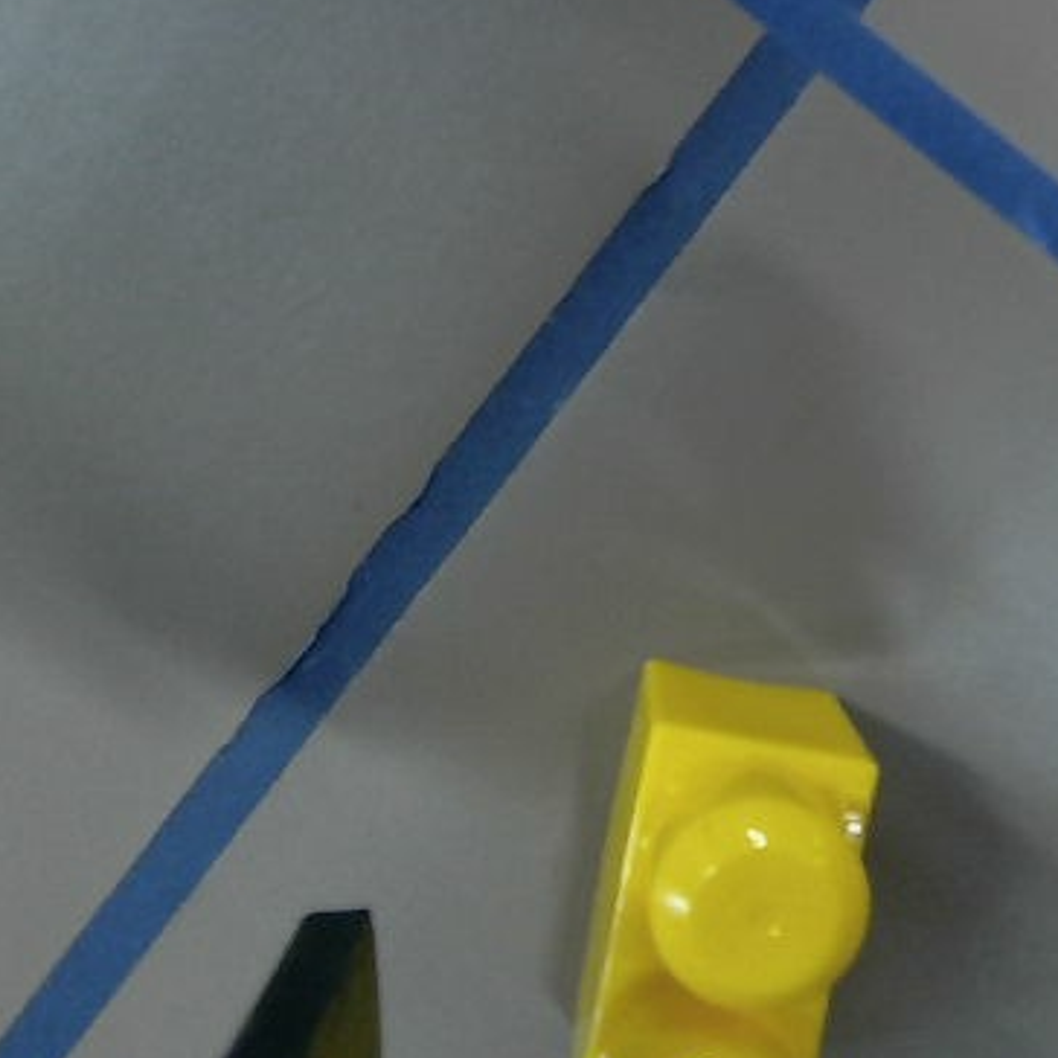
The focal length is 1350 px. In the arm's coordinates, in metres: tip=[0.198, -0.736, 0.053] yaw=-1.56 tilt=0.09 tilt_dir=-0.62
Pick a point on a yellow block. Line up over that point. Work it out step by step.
Yellow block: at (728, 919)
Going straight down, the gripper lands at: (780, 909)
Error right in the image: about -0.007 m
Error up in the image: about -0.002 m
Image right, in the arm's axes = (cos(yaw), sin(yaw)) = (cos(-1.56), sin(-1.56)) = (0.011, -1.000)
Image up, in the arm's axes = (-sin(yaw), cos(yaw)) = (1.000, 0.011)
Move = error right * image right + error up * image up = -0.007 * (0.011, -1.000) + (-0.002) * (1.000, 0.011) = (-0.002, 0.007) m
New position = tip + move = (0.198, -0.736) + (-0.002, 0.007) = (0.196, -0.729) m
Distance to move = sqrt((-0.002)^2 + 0.007^2) = 0.007 m
Lined up before the move (within 0.02 m)? 0.007 < 0.02, so yes
